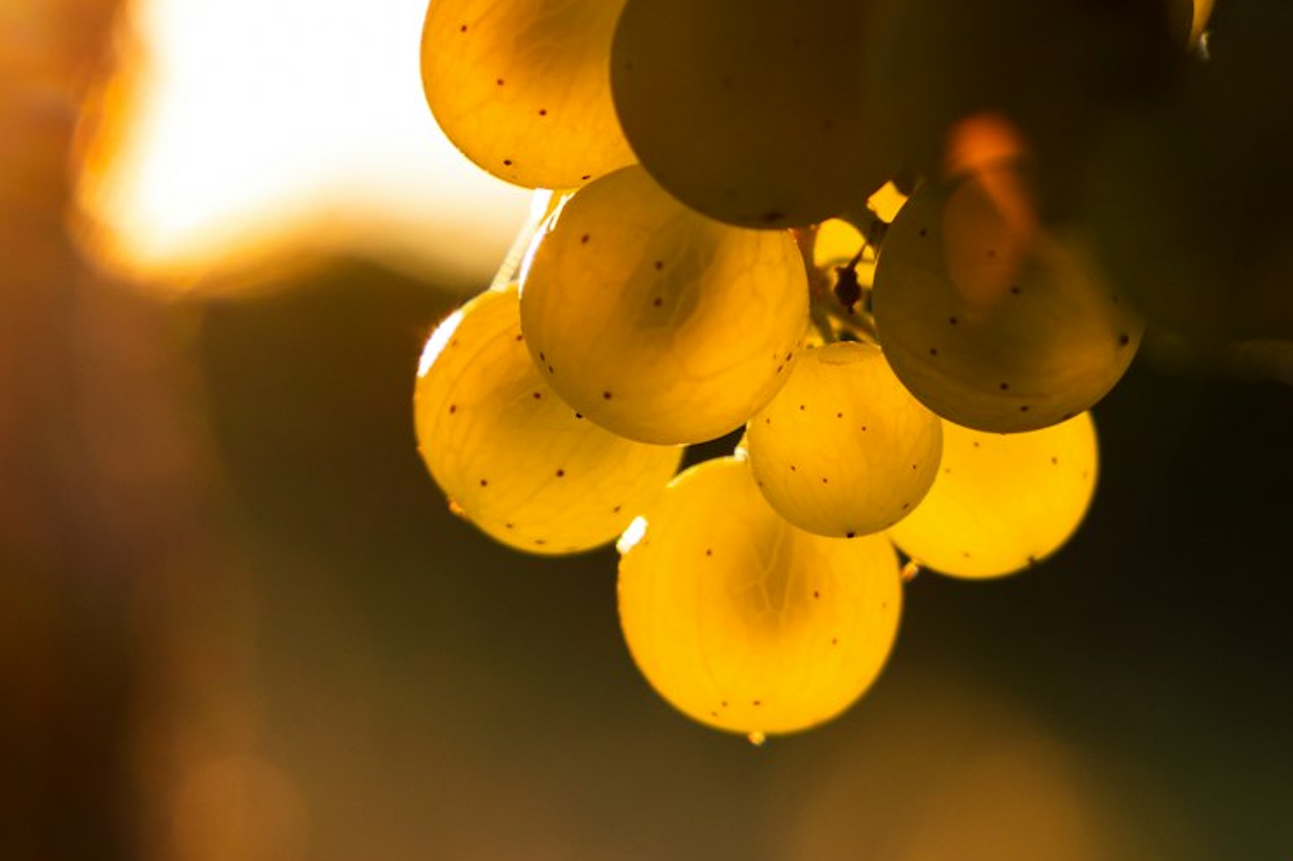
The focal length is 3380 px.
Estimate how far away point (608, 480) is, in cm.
19.7
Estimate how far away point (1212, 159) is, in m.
0.132
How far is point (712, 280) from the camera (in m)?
0.177
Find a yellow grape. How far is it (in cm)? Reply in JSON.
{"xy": [660, 312], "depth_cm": 17.8}
